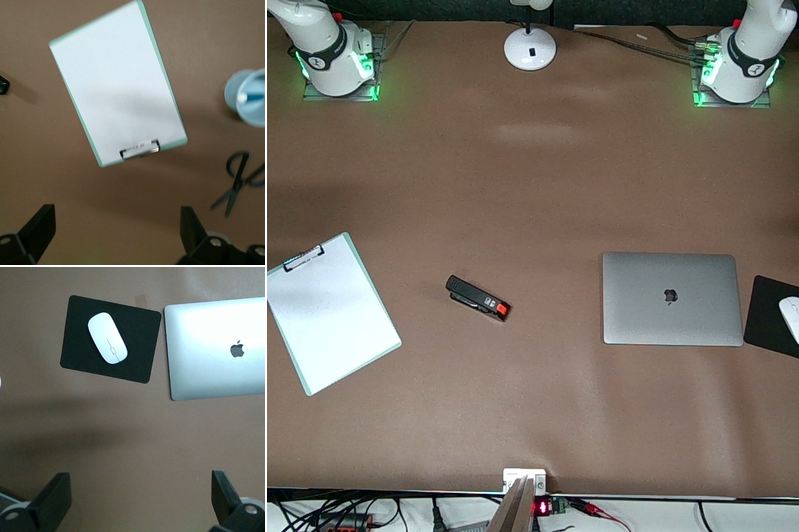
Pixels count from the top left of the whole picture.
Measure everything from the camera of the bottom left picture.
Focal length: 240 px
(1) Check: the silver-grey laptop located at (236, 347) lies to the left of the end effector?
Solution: Nope
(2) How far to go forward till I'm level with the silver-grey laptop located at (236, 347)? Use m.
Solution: That'd be 0.375 m.
